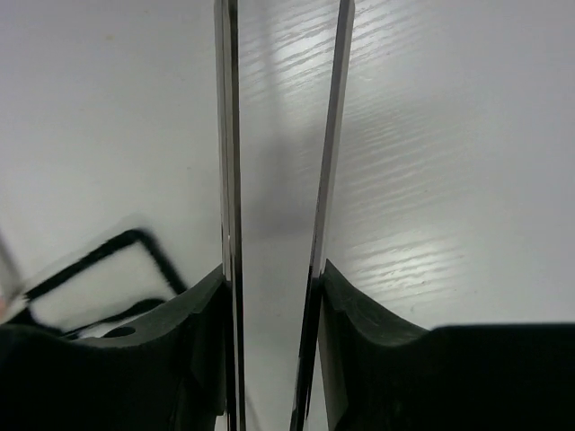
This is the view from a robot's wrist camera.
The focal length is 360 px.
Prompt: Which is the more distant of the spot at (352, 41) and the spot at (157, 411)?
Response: spot at (352, 41)

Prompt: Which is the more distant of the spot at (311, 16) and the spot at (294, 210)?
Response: spot at (294, 210)

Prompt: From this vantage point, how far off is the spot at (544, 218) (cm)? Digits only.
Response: 17.0

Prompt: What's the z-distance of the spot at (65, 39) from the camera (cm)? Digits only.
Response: 16.4

